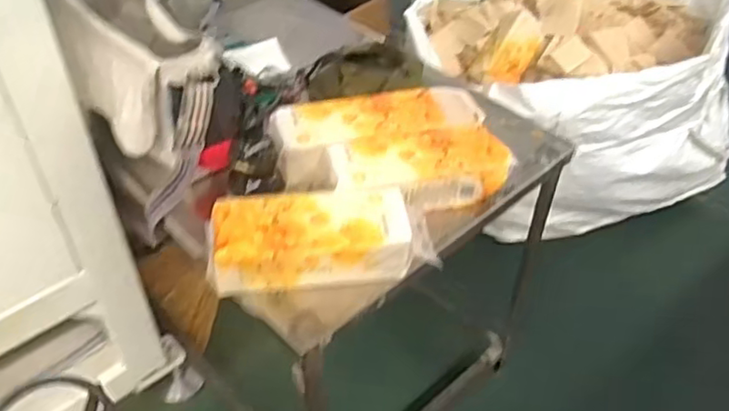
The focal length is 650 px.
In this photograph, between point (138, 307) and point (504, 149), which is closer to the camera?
point (504, 149)

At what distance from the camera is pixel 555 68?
222.6cm

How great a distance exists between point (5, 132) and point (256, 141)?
0.438m

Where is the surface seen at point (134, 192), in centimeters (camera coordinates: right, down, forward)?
(-46.4, -2.7, 130.2)

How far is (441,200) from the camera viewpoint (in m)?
1.169

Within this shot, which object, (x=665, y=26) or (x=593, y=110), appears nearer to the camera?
(x=593, y=110)

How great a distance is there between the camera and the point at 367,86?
1.343 metres

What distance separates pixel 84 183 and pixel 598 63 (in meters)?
1.760

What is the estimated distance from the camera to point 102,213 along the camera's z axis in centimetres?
132.8

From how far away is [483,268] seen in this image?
88.34 inches

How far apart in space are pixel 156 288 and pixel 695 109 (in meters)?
1.892

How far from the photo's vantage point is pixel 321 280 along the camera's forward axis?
3.400ft

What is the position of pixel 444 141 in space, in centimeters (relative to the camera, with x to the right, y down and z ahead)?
(14.9, -11.9, 119.8)

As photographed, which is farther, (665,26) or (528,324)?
(665,26)

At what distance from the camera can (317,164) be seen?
118.9 centimetres

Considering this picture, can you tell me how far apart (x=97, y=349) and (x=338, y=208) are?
0.921 m

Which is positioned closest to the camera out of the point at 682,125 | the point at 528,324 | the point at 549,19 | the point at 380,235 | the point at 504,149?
the point at 380,235

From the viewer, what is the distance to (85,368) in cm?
161.8

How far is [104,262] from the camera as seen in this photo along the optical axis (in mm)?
1407

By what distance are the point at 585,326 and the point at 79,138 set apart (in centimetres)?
131.1

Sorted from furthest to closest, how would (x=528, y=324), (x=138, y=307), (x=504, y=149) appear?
(x=528, y=324), (x=138, y=307), (x=504, y=149)

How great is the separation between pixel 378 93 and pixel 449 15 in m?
1.290

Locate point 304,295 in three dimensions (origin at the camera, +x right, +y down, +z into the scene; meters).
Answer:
(-0.095, 0.143, 1.036)
